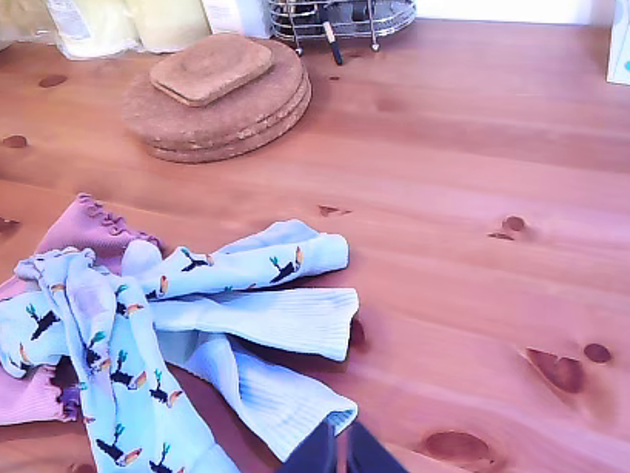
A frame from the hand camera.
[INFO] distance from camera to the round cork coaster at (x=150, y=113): 25.9 inches
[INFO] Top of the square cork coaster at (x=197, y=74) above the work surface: 2.0 inches
